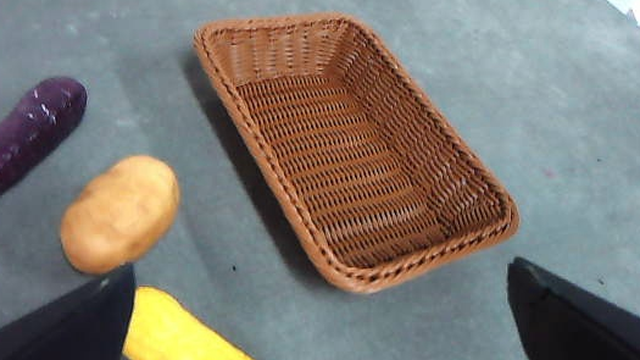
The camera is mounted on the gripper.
Prompt: If the image is cropped to the columns between its left edge and the tan potato's center, is the purple eggplant's center inside the crop?
Response: yes

Prompt: Which way should the camera pan to push the purple eggplant further from the centre of the view, left or right?
Response: right

Prompt: Cropping away the upper part of the picture bit by bit, which of the tan potato or the purple eggplant is the last to remain?
Response: the tan potato

Prompt: When handing tools across in bottom-to-top image order, which of the tan potato or the purple eggplant passes over first?
Response: the tan potato

Prompt: Would taping a card over the right half of the image leave the tan potato mostly uncovered?
Response: yes

